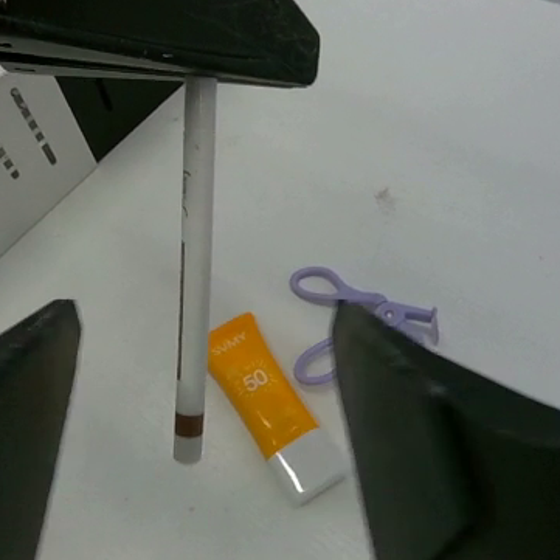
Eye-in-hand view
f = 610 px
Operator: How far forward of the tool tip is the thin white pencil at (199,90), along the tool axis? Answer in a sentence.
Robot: In the pointing direction, the distance still to close between the jaws and the thin white pencil at (199,90) is 37 millimetres.
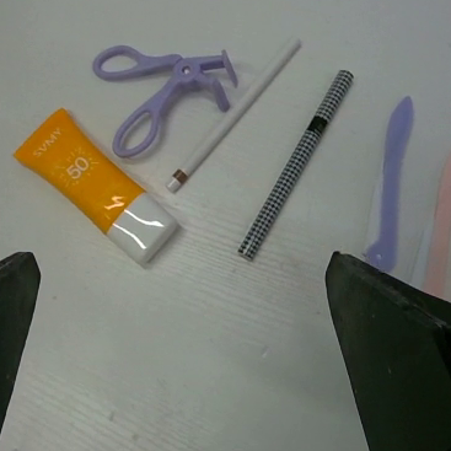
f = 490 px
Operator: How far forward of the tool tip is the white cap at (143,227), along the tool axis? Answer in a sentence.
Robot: In the pointing direction, the distance still to close between the jaws and the white cap at (143,227) is 87 millimetres.
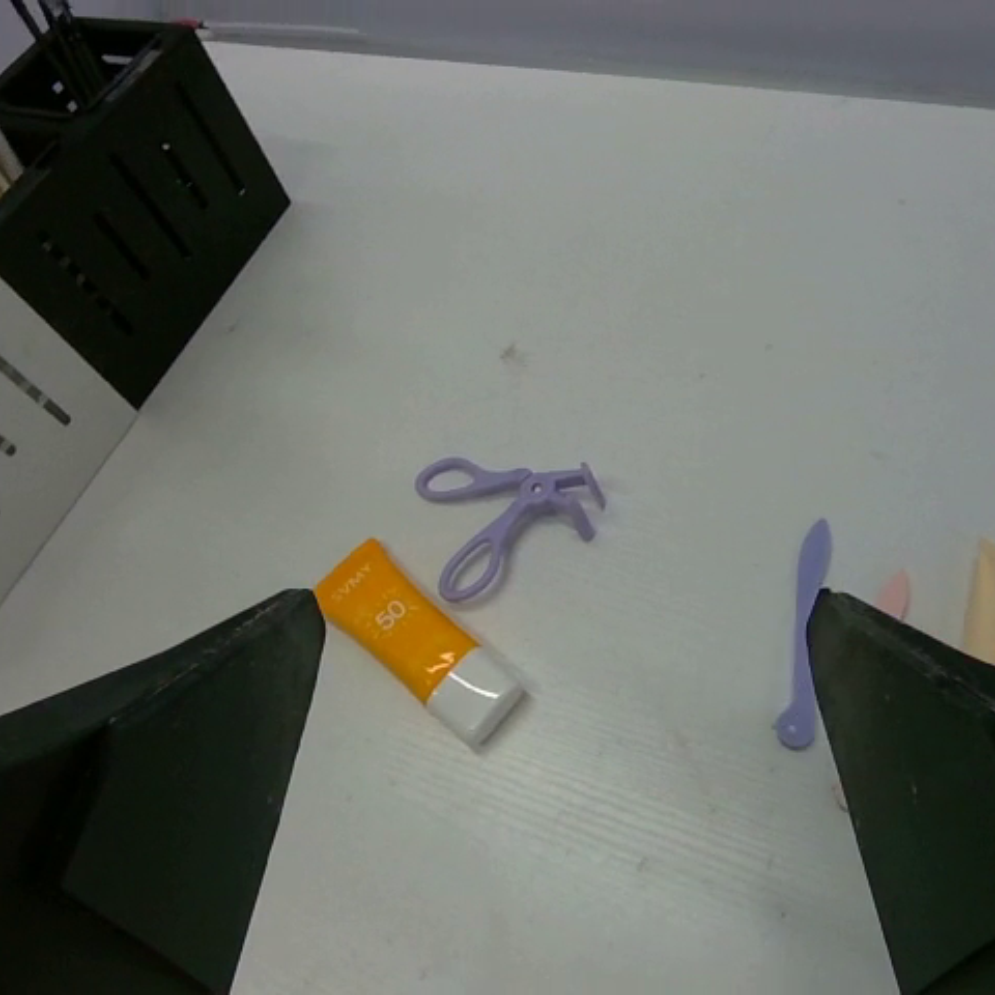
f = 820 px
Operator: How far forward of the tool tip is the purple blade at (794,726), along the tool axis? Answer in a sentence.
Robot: In the pointing direction, the distance still to close between the jaws and the purple blade at (794,726) is 63 millimetres.
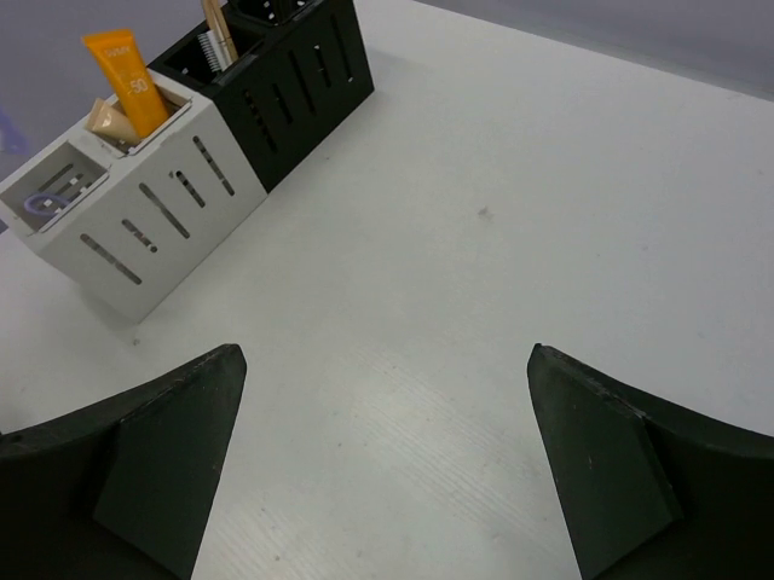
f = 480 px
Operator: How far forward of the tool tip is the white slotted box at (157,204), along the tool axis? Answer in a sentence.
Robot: In the pointing direction, the distance still to close between the jaws and the white slotted box at (157,204) is 247 millimetres.
